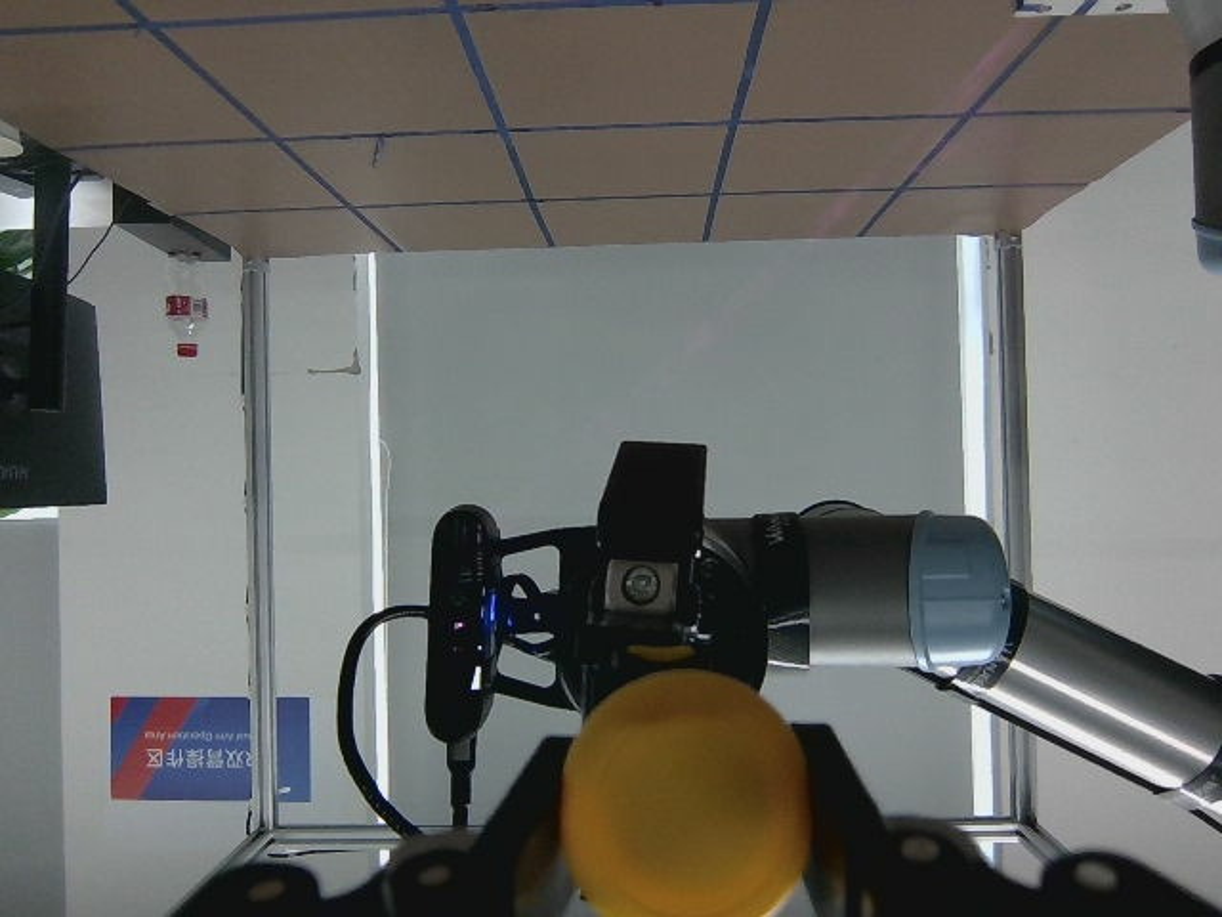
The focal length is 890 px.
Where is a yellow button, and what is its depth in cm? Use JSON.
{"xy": [684, 803], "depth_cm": 13.8}
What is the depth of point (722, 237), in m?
1.358
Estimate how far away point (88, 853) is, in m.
2.609
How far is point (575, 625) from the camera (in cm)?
31.1
